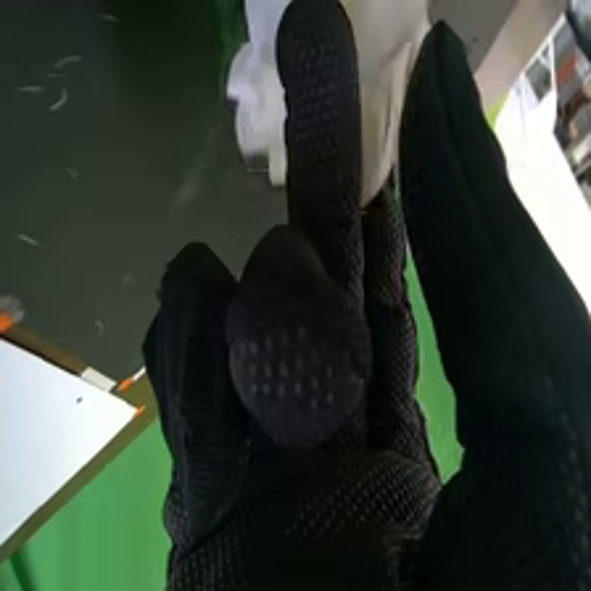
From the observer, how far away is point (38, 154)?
0.316 feet

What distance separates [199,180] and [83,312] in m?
0.073

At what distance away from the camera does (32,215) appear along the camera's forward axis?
107 millimetres

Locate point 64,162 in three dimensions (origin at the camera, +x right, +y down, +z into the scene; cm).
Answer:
(-8.2, -2.6, 10.3)

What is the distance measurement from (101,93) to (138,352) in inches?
5.81

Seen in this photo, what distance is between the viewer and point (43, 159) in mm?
98

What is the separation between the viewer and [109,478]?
42.75 inches

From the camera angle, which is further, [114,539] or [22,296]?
[114,539]

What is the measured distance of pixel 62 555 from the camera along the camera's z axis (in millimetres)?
1014

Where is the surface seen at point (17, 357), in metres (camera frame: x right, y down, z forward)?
(-0.136, 0.018, 0.143)

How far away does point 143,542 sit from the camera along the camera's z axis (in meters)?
1.073

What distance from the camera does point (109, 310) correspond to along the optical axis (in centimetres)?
16.7

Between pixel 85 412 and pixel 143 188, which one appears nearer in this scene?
pixel 143 188

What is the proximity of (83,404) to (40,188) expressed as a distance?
0.470 feet

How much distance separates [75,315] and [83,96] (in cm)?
8.4

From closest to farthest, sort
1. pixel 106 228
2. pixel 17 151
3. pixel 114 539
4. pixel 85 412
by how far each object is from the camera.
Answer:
pixel 17 151, pixel 106 228, pixel 85 412, pixel 114 539

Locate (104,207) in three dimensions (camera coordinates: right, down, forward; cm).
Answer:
(-8.2, -2.0, 12.4)

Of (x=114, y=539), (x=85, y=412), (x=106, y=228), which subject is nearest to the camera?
(x=106, y=228)

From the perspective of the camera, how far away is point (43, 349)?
0.152 m

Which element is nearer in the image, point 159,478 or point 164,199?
point 164,199

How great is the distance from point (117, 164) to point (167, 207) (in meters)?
0.033

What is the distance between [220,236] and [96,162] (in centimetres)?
8.7

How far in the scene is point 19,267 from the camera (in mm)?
116
